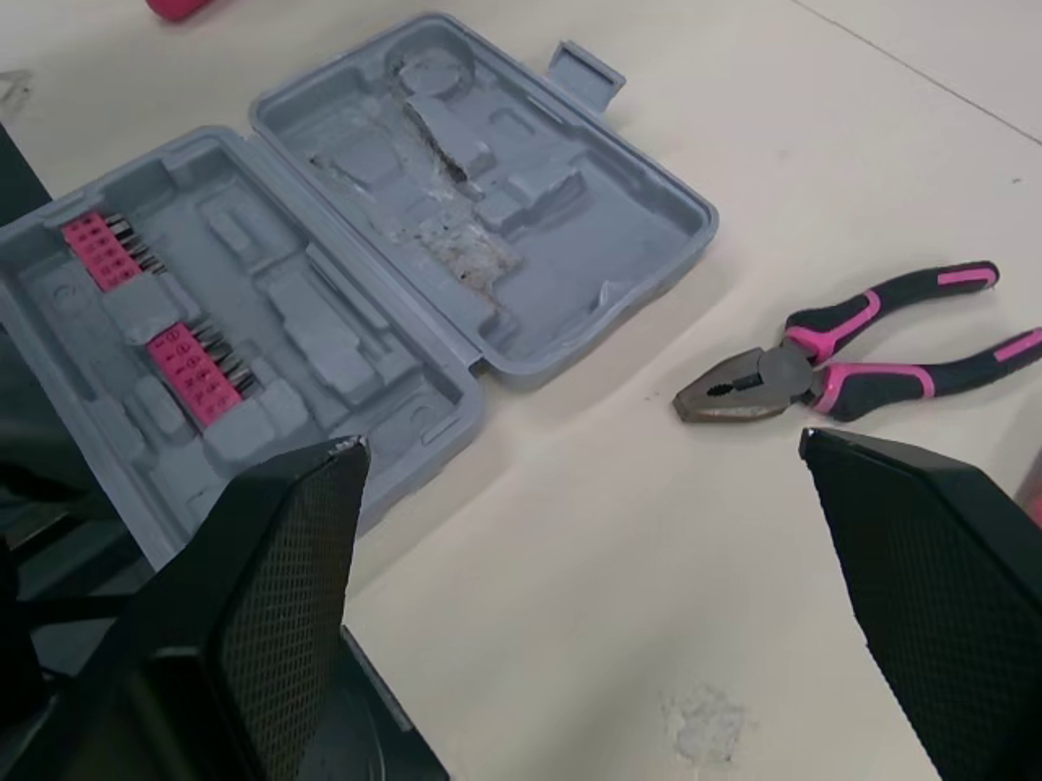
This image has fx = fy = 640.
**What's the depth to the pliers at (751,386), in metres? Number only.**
0.238

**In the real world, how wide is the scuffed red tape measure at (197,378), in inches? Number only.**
0.6

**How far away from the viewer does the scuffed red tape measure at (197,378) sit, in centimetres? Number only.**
23.4

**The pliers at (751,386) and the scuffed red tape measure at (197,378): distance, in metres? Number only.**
0.206

